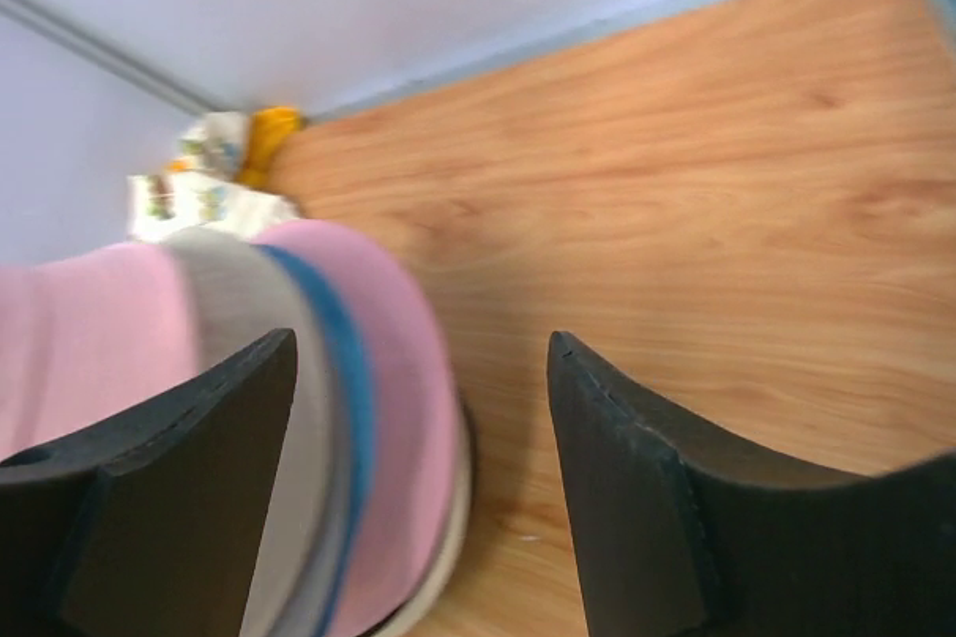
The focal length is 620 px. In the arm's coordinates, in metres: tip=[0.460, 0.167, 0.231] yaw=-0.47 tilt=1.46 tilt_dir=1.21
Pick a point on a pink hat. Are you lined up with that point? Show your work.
Pink hat: pixel (60, 344)
Spot straight below the gripper: (744, 485)
Error right in the image ~ -0.140 m
Error up in the image ~ 0.029 m
Image right, in the arm's axes = (cos(yaw), sin(yaw)) = (cos(-0.47), sin(-0.47)) = (0.892, -0.453)
Image up, in the arm's axes = (-sin(yaw), cos(yaw)) = (0.453, 0.892)
Move = error right * image right + error up * image up = -0.140 * (0.892, -0.453) + 0.029 * (0.453, 0.892) = (-0.112, 0.089) m
Target = tip + move = (0.460, 0.167) + (-0.112, 0.089) = (0.348, 0.256) m
Length of the move = sqrt((-0.112)**2 + 0.089**2) = 0.143 m
Lined up (within 0.02 m)? 0.143 >= 0.02, so no
